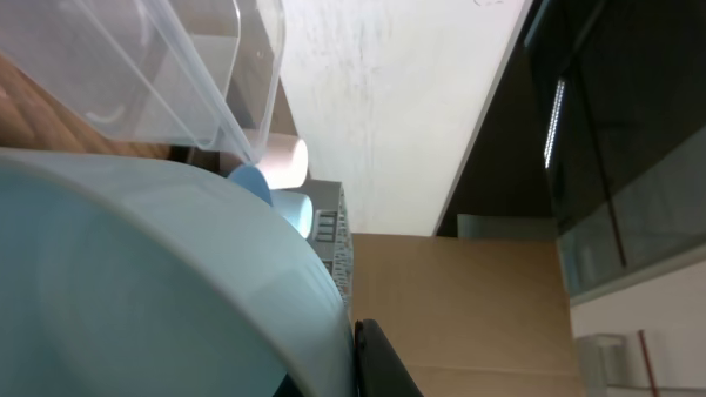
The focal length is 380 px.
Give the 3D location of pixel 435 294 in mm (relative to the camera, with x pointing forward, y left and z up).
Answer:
(1212, -260, -304)

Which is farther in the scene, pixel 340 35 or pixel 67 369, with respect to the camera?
pixel 340 35

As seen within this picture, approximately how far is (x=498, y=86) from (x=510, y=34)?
108 millimetres

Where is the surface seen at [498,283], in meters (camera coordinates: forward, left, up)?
(1.217, -0.464, -0.272)

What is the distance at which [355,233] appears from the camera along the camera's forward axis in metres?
1.30

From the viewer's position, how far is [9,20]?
15.4 centimetres

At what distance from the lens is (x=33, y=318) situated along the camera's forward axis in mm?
103

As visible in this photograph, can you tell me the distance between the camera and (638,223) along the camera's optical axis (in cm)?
171.5

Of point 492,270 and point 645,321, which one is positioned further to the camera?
point 645,321

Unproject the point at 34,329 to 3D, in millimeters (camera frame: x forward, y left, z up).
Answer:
(104, 89, -37)

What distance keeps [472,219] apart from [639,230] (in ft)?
3.18

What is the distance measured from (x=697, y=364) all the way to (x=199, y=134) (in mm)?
2152

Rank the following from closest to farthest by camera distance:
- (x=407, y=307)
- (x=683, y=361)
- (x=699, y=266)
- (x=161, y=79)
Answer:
(x=161, y=79) → (x=407, y=307) → (x=699, y=266) → (x=683, y=361)

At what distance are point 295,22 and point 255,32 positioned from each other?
0.27 meters

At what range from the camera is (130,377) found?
117 mm

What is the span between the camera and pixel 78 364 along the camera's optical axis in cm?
11.2

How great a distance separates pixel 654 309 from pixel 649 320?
0.281 feet

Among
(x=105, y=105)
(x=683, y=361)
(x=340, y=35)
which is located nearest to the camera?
(x=105, y=105)

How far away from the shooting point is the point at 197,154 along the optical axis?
1.127 ft

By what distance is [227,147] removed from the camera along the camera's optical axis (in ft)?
0.74

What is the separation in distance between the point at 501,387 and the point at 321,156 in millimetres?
844

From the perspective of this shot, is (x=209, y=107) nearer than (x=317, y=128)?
Yes

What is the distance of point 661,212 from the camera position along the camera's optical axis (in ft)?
5.16
